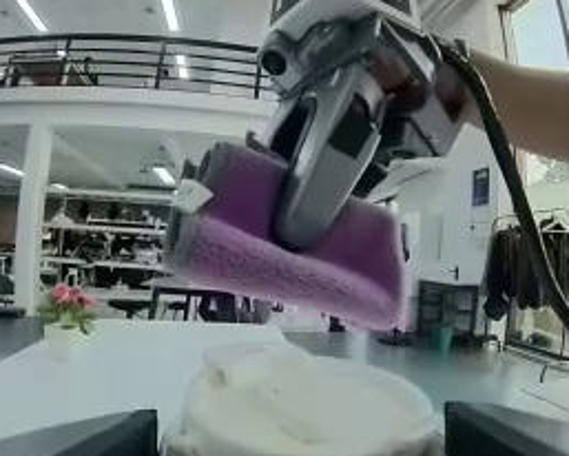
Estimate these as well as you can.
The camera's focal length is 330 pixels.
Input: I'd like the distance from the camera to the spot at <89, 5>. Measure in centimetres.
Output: 543.5cm
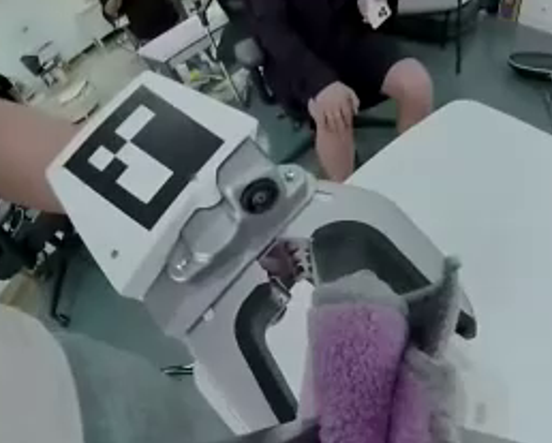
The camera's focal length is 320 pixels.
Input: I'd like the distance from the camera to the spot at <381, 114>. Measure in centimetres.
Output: 158.9cm
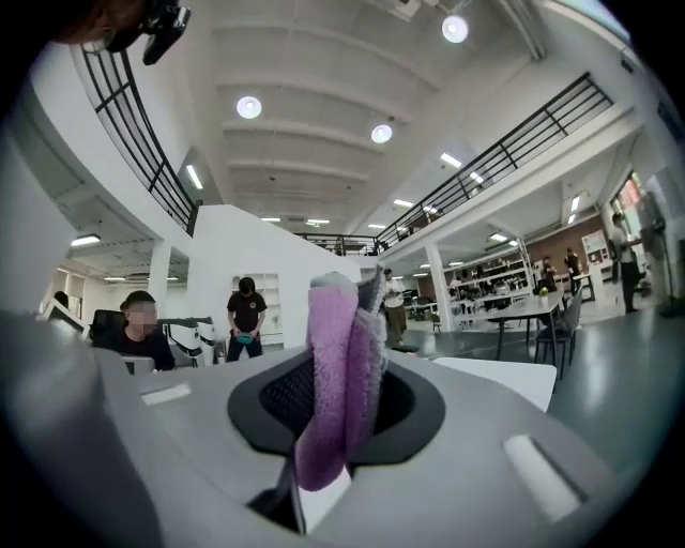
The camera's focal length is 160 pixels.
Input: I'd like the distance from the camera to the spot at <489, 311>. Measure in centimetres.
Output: 316.6cm
